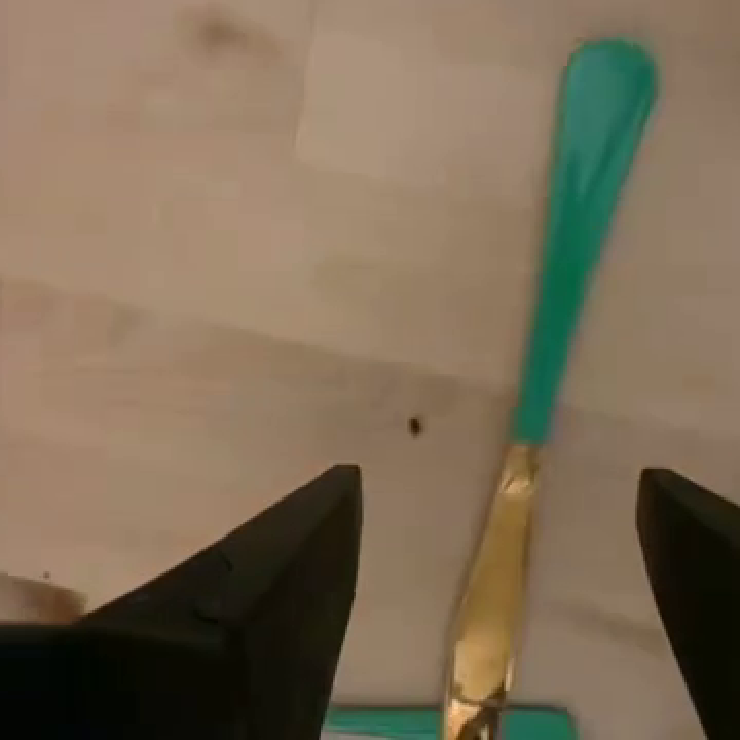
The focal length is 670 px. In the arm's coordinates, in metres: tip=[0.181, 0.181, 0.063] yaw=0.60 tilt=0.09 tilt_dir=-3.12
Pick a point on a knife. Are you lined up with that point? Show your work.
Knife: pixel (543, 420)
Where the gripper would land: (499, 364)
Gap right in the picture ≈ 0.012 m
Gap up in the picture ≈ -0.014 m
Picture right, in the arm's axes = (cos(yaw), sin(yaw)) = (cos(0.60), sin(0.60)) = (0.825, 0.565)
Picture up, in the arm's axes = (-sin(yaw), cos(yaw)) = (-0.565, 0.825)
Move = gap right × picture right + gap up × picture up = 0.012 × (0.825, 0.565) + (-0.014) × (-0.565, 0.825) = (0.018, -0.005) m
Goal = tip + move = (0.181, 0.181) + (0.018, -0.005) = (0.199, 0.176) m
Length of the move = √(0.018² + (-0.005)²) = 0.019 m
Lined up (within 0.02 m)? 0.019 < 0.02, so yes
